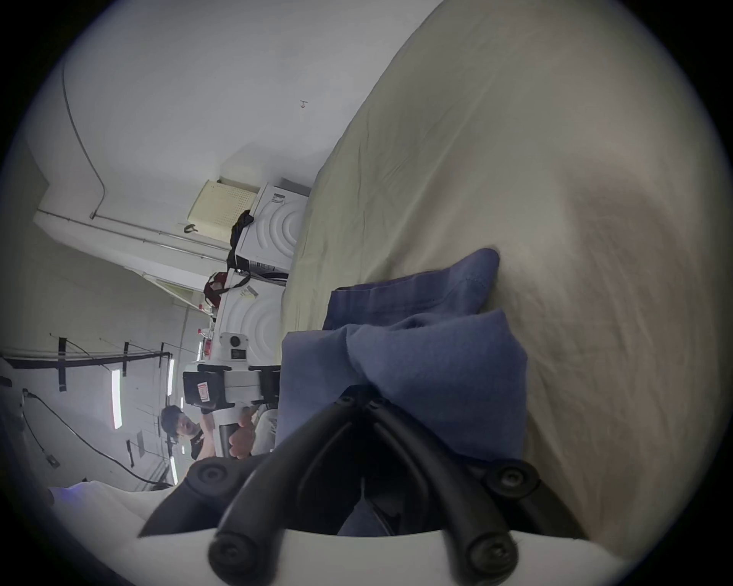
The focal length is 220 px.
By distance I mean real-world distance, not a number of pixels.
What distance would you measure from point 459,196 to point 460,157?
3.2 centimetres

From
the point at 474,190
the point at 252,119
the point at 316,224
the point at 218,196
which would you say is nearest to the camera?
the point at 474,190

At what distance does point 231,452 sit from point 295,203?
4.526 feet

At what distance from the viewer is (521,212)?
74 millimetres

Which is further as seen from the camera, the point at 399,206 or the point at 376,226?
the point at 376,226

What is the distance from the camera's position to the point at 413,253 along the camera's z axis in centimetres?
14.1

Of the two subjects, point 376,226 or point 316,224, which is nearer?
point 376,226

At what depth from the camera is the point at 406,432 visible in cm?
6.4

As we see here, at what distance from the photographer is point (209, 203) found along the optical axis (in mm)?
1189

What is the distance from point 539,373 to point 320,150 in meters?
1.404

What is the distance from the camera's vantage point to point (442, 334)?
0.081 meters

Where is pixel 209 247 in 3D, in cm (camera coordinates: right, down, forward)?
(-151.9, -45.0, 171.3)

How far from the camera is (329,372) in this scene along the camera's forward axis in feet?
0.383

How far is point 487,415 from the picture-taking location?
61 mm

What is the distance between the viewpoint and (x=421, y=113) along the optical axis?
0.170 meters

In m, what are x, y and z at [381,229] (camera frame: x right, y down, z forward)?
(0.014, -0.058, 0.192)

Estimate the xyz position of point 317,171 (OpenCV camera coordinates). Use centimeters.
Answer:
(-32.7, -80.8, 126.8)

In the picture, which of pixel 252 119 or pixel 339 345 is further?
pixel 252 119

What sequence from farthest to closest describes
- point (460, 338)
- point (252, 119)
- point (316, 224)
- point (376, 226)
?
point (252, 119) → point (316, 224) → point (376, 226) → point (460, 338)

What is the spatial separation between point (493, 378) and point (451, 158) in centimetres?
13.4

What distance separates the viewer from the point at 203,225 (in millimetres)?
1188

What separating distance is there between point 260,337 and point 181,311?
8.782 feet

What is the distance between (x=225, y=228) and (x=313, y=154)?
0.765 meters
